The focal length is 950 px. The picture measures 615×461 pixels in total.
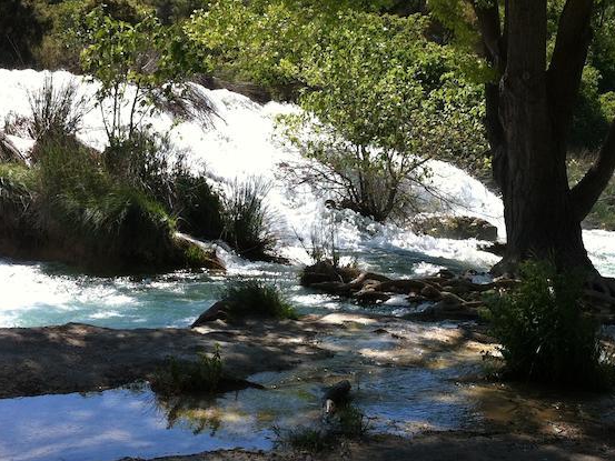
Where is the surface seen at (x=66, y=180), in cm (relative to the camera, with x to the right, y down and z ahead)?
(-350, -74, 1420)

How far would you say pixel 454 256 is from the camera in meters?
18.5

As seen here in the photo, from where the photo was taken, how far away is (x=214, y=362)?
734 centimetres

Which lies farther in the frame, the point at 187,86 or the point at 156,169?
the point at 187,86

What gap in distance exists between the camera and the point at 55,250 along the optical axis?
1386 cm

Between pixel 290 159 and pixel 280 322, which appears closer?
pixel 280 322

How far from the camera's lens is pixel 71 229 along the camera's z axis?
45.1ft

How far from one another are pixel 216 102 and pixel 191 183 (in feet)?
25.7

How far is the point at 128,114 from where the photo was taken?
2018 cm

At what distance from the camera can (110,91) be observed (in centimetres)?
1700

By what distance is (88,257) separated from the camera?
1373 cm

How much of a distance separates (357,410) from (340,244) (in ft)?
37.9

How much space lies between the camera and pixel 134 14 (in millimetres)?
33726

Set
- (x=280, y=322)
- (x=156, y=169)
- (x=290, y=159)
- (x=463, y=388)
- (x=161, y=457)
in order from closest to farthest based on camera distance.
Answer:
1. (x=161, y=457)
2. (x=463, y=388)
3. (x=280, y=322)
4. (x=156, y=169)
5. (x=290, y=159)

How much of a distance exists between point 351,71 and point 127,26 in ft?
17.3

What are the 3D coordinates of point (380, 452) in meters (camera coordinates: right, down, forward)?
(0.46, 1.37, 5.90)

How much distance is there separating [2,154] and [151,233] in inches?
128

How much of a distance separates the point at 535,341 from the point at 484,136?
45.8 ft

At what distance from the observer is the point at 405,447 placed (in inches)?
237

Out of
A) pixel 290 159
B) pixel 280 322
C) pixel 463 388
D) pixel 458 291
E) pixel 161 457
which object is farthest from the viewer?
pixel 290 159

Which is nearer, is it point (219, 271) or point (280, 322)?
point (280, 322)

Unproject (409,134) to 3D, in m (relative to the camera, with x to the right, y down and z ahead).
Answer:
(2.12, -1.98, 19.56)

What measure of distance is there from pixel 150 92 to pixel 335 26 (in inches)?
149
